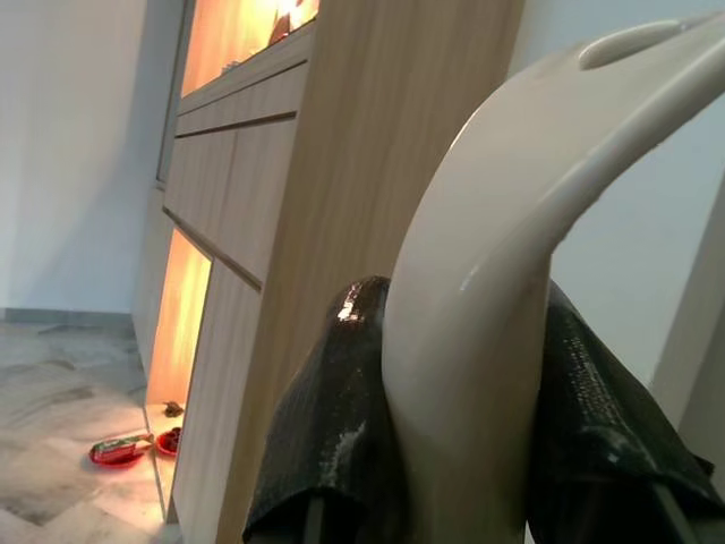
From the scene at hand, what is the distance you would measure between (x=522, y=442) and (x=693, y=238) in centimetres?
75.8

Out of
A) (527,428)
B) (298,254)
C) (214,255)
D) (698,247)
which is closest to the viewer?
(527,428)

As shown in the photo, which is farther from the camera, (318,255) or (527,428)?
(318,255)

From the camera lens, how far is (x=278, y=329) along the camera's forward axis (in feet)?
2.728

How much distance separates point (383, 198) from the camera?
34.52 inches

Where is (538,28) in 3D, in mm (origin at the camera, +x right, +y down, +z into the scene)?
(354, -482, 922)

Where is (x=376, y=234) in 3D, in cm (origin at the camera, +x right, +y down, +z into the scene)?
(2.4, -6.2, 88.6)

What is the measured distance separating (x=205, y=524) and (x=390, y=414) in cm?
105.6

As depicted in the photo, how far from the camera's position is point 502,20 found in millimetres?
928

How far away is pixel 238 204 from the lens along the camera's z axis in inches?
39.79

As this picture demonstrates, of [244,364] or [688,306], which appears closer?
[688,306]

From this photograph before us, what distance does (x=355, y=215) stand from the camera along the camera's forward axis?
0.856 m

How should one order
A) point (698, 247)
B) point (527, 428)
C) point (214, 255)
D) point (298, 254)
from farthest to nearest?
point (214, 255) → point (298, 254) → point (698, 247) → point (527, 428)

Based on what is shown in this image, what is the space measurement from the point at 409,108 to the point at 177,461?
3.468ft

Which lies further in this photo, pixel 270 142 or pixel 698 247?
pixel 270 142

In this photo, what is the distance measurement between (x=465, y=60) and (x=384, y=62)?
0.184 m

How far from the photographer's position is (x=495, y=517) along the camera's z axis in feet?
0.203

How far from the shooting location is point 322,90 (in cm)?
79.0

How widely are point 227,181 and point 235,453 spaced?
0.634 m

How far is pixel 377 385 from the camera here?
0.200 feet

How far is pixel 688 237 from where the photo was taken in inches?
26.28

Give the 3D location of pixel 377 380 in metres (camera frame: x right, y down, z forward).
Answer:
(0.002, 0.015, 0.062)
